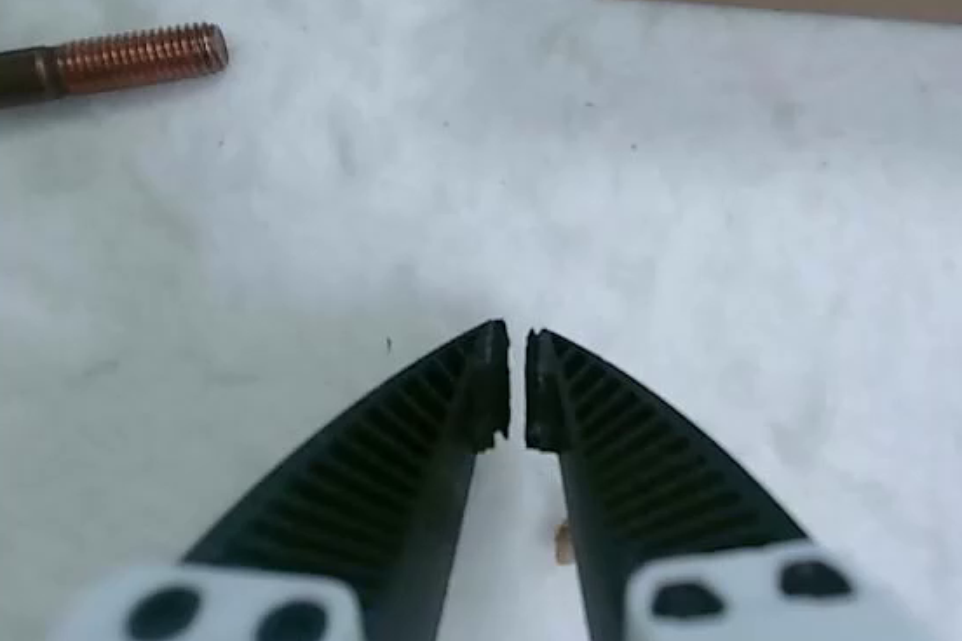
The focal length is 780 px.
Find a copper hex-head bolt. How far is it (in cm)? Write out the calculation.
Location: (142, 58)
Edges: (102, 36), (110, 90)
Size in pixels = sqrt((110 - 102)^2 + (90 - 36)^2) = 55 px
Actual size: about 1.0 cm
Distance = focal length * actual size / size in pixels = 780 * 1.0 / 55 = 14.2 cm
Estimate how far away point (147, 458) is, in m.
0.156
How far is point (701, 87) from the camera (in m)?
0.181
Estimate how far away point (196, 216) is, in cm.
16.4
